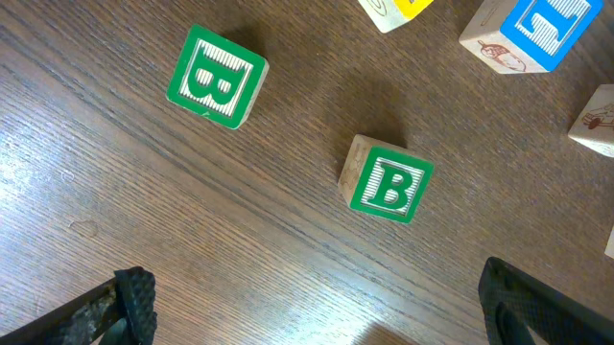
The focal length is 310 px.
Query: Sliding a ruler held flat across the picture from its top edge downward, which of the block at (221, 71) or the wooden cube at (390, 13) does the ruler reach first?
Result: the wooden cube
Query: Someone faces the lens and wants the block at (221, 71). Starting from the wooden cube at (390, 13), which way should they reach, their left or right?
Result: right
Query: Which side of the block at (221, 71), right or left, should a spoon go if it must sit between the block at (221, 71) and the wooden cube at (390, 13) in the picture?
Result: right
